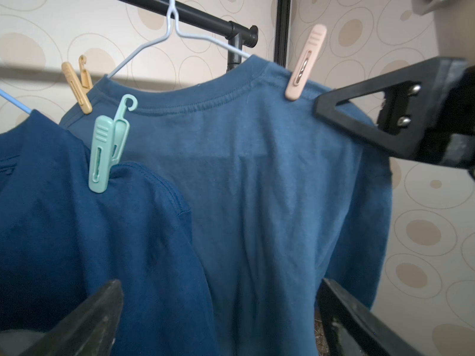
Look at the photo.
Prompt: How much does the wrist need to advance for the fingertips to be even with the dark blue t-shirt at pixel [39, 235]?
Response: 63 millimeters

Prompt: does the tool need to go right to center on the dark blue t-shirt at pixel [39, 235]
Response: no

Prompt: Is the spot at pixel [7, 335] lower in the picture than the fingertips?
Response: yes

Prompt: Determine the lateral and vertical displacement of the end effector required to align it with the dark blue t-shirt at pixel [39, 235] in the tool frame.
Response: left: 148 millimeters, down: 25 millimeters

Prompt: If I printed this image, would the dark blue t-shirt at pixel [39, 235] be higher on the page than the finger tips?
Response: yes

